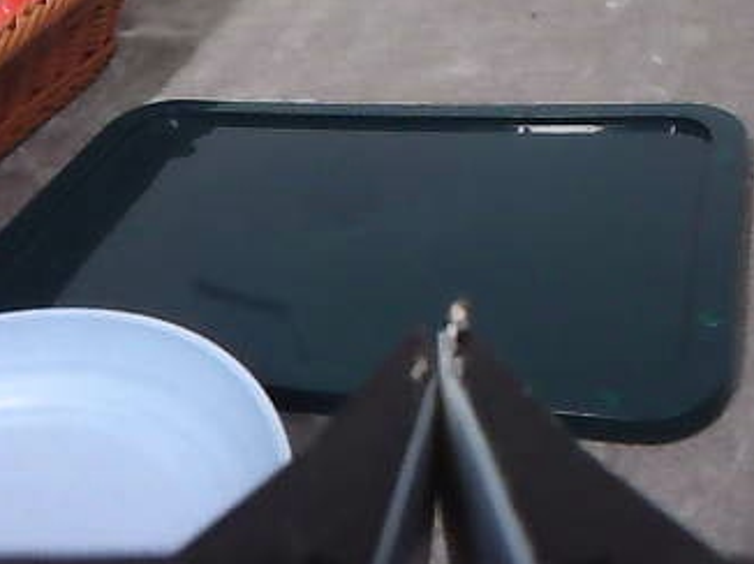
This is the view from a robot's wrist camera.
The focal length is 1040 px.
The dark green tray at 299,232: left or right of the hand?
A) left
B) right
A
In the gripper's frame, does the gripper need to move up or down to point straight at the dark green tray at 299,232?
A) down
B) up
A
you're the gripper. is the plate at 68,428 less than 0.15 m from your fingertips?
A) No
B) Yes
A
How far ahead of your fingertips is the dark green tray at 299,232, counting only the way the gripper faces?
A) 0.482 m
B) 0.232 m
B
